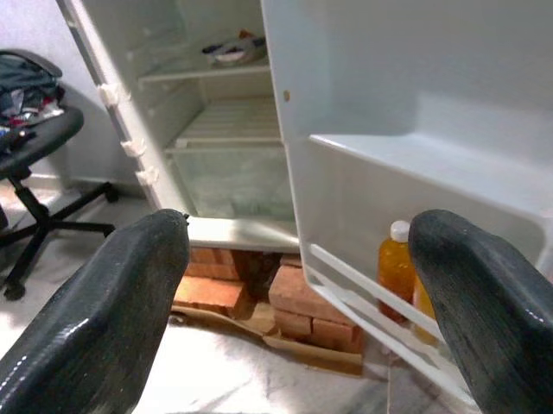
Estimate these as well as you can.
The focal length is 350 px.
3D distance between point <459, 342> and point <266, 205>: 33.7 inches
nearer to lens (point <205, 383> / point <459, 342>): point <459, 342>
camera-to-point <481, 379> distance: 2.8 inches
